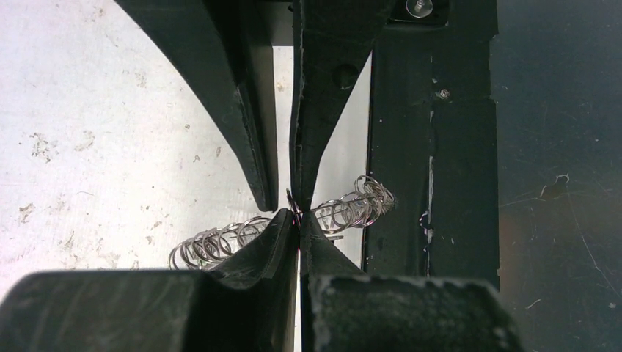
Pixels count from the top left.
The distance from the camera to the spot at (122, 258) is 13in.
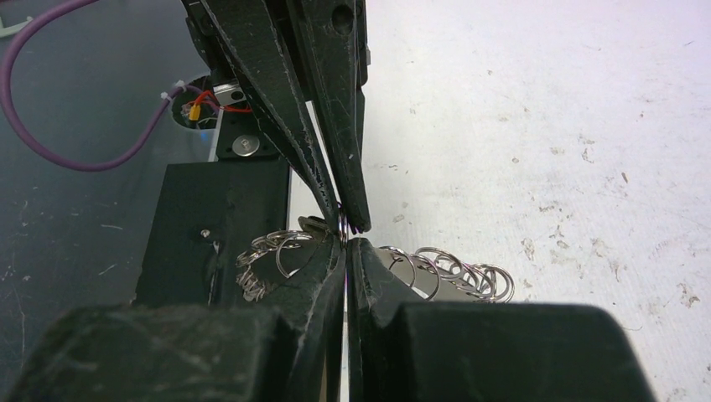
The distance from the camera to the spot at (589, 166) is 15in.
